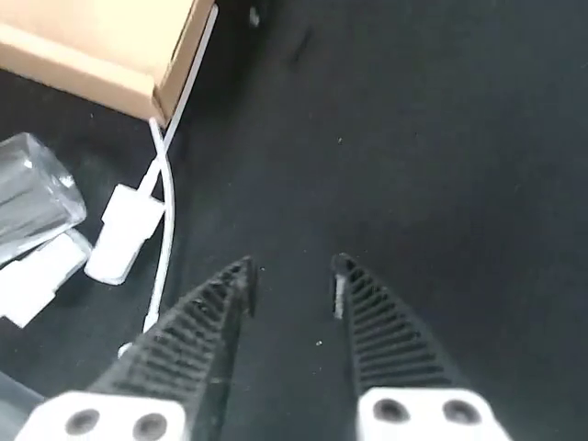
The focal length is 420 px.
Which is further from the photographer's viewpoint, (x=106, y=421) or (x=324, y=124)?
(x=324, y=124)

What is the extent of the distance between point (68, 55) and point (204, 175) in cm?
7.5

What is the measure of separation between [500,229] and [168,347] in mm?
199

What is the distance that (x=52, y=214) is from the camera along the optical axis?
175 mm

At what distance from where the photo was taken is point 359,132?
0.711 feet

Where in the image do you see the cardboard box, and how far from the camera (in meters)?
(110, 45), 0.200 meters

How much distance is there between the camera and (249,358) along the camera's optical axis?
0.209m

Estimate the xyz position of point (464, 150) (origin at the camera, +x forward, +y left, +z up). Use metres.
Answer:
(0.225, -0.095, 0.036)

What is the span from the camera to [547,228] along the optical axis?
0.770 ft

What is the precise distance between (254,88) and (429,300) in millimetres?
144

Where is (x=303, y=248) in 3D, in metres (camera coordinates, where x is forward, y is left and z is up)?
(0.213, -0.008, -0.016)

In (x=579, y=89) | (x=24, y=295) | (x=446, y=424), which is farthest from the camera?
(x=579, y=89)

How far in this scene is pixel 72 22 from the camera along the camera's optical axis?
0.646 ft

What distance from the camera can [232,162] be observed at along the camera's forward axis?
20.6 centimetres

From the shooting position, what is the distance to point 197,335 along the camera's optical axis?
0.100 meters

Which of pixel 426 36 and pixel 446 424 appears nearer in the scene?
pixel 446 424

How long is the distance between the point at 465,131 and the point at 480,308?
9.7 centimetres

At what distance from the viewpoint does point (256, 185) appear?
20.8 centimetres
